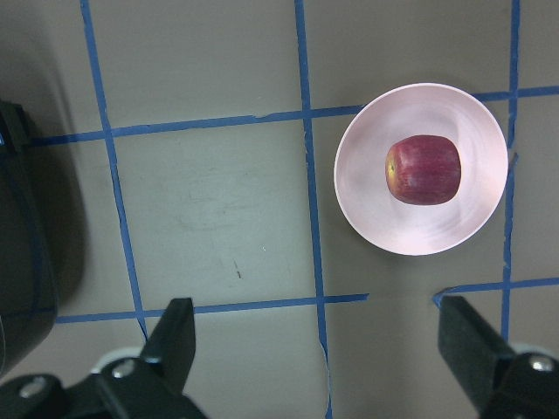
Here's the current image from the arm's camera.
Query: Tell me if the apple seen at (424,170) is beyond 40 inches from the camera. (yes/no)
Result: no
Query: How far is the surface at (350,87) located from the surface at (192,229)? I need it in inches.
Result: Looks like 10.0 inches.
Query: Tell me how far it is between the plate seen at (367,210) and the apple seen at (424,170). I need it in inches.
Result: Straight line: 3.9 inches.
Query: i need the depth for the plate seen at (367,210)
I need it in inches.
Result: Estimated at 19.3 inches.
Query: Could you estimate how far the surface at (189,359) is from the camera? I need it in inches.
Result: Depth: 5.4 inches.
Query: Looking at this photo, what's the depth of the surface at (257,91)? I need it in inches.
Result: The depth is 18.5 inches.
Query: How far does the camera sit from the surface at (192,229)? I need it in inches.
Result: About 20.0 inches.
